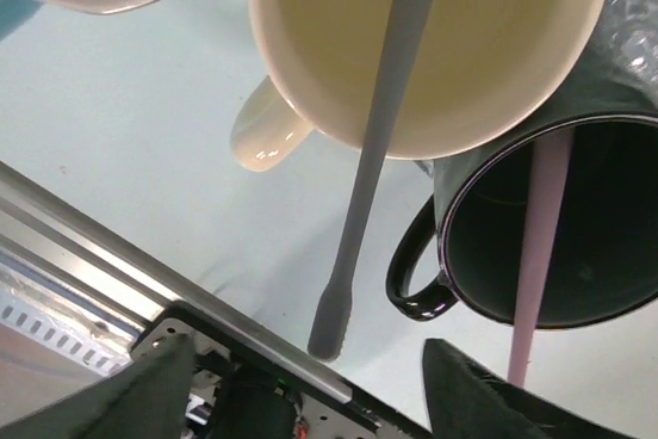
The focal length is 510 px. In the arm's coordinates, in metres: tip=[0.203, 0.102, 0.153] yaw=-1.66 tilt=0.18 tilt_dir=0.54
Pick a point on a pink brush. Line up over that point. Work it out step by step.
Pink brush: at (550, 164)
Spot straight below the gripper: (311, 326)
Offset right in the image ≈ 0.084 m
Offset up in the image ≈ 0.017 m
Image right, in the arm's axes = (cos(yaw), sin(yaw)) = (cos(-1.66), sin(-1.66)) = (-0.089, -0.996)
Image up, in the arm's axes = (-sin(yaw), cos(yaw)) = (0.996, -0.089)
Move = offset right · image right + offset up · image up = 0.084 · (-0.089, -0.996) + 0.017 · (0.996, -0.089) = (0.009, -0.085) m
Target = tip + move = (0.203, 0.102) + (0.009, -0.085) = (0.212, 0.017) m
Distance to move = √(0.009² + (-0.085)²) = 0.085 m
Lined up before moving (within 0.02 m)? 0.085 ≥ 0.02, so no
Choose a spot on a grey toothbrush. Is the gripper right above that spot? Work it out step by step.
Grey toothbrush: at (399, 20)
Spot straight below the gripper: (311, 326)
Offset right in the image ≈ 0.021 m
Offset up in the image ≈ 0.070 m
Image right, in the arm's axes = (cos(yaw), sin(yaw)) = (cos(-1.66), sin(-1.66)) = (-0.089, -0.996)
Image up, in the arm's axes = (-sin(yaw), cos(yaw)) = (0.996, -0.089)
Move = offset right · image right + offset up · image up = 0.021 · (-0.089, -0.996) + 0.070 · (0.996, -0.089) = (0.068, -0.027) m
Target = tip + move = (0.203, 0.102) + (0.068, -0.027) = (0.271, 0.075) m
Distance to move = √(0.068² + (-0.027)²) = 0.073 m
Lined up (within 0.02 m)? 0.073 ≥ 0.02, so no
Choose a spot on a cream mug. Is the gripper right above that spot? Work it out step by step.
Cream mug: at (501, 48)
Spot straight below the gripper: (311, 326)
Offset right in the image ≈ 0.050 m
Offset up in the image ≈ 0.066 m
Image right, in the arm's axes = (cos(yaw), sin(yaw)) = (cos(-1.66), sin(-1.66)) = (-0.089, -0.996)
Image up, in the arm's axes = (-sin(yaw), cos(yaw)) = (0.996, -0.089)
Move = offset right · image right + offset up · image up = 0.050 · (-0.089, -0.996) + 0.066 · (0.996, -0.089) = (0.061, -0.056) m
Target = tip + move = (0.203, 0.102) + (0.061, -0.056) = (0.264, 0.046) m
Distance to move = √(0.061² + (-0.056)²) = 0.083 m
Lined up (within 0.02 m)? 0.083 ≥ 0.02, so no
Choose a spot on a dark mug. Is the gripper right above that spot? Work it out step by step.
Dark mug: at (645, 197)
Spot straight below the gripper: (311, 326)
Offset right in the image ≈ 0.120 m
Offset up in the image ≈ 0.009 m
Image right, in the arm's axes = (cos(yaw), sin(yaw)) = (cos(-1.66), sin(-1.66)) = (-0.089, -0.996)
Image up, in the arm's axes = (-sin(yaw), cos(yaw)) = (0.996, -0.089)
Move = offset right · image right + offset up · image up = 0.120 · (-0.089, -0.996) + 0.009 · (0.996, -0.089) = (-0.002, -0.120) m
Target = tip + move = (0.203, 0.102) + (-0.002, -0.120) = (0.201, -0.018) m
Distance to move = √((-0.002)² + (-0.120)²) = 0.120 m
Lined up (within 0.02 m)? 0.120 ≥ 0.02, so no
